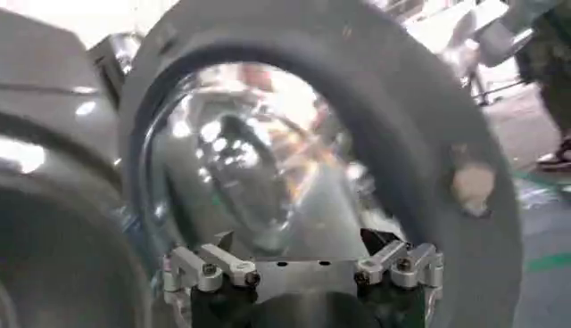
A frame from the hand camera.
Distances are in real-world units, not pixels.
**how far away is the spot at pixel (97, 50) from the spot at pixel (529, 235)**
141.1 cm

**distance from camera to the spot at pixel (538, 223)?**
That's 105.4 cm.

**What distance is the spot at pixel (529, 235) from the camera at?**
It's about 101.9 cm away.

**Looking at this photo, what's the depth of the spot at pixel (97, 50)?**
It's 64.7 cm away.

